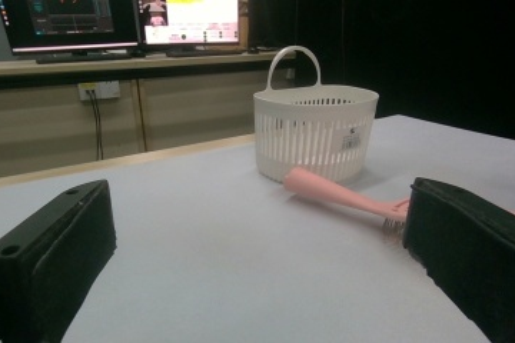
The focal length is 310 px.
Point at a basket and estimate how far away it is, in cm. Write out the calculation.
Location: (314, 132)
Edge pixels: (254, 106), (369, 131)
Span in pixels = sqrt((369 - 254)**2 + (131 - 106)**2) = 118 px
True span ~ 13.9 cm
Distance from the camera = focal length * true span / span in pixels = 310 * 13.9 / 118 = 36.5 cm
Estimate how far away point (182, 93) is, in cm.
155.0
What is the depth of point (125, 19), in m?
1.63
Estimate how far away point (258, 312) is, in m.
0.21
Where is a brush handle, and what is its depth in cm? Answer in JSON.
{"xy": [342, 195], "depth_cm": 30.3}
